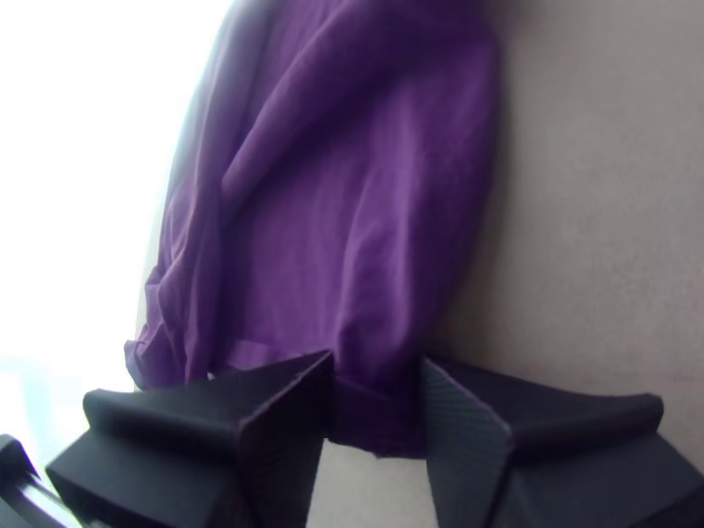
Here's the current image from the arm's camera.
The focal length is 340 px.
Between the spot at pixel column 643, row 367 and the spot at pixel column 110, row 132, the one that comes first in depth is the spot at pixel column 643, row 367.
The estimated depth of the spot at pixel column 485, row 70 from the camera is 110 millimeters.
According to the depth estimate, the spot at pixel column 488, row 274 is 106 millimeters from the camera.
